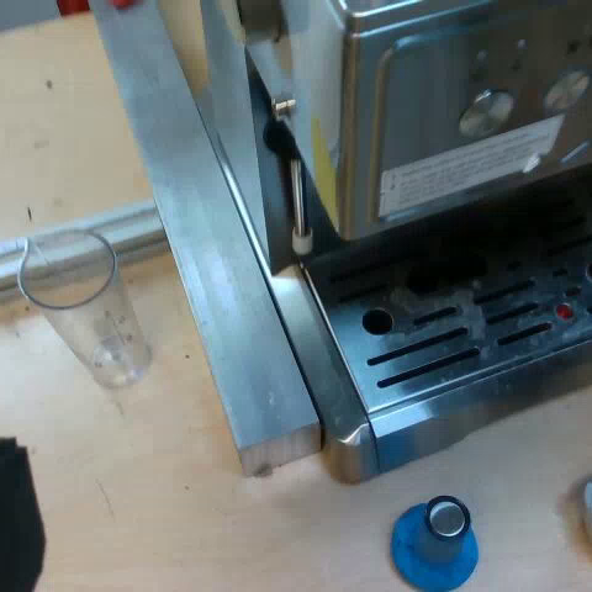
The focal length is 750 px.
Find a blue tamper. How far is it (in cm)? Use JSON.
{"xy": [435, 542], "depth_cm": 39.0}
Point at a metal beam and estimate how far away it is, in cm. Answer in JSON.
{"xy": [213, 271], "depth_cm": 48.8}
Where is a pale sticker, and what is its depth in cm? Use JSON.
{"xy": [471, 167], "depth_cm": 27.1}
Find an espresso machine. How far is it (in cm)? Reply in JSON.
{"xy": [508, 111], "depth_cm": 25.1}
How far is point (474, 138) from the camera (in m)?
0.257
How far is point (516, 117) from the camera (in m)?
0.255
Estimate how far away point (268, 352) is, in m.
0.459
